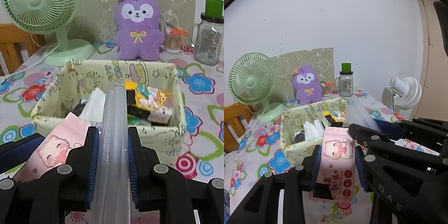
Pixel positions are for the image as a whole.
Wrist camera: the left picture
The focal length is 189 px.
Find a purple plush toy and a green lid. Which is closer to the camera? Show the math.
Purple plush toy: at (137, 25), depth: about 49.8 cm
Green lid: at (214, 8), depth: about 40.9 cm
Comparison: 40.9 < 49.8
Closer to the camera: green lid
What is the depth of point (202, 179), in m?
0.229
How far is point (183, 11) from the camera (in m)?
0.552
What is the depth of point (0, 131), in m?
0.334
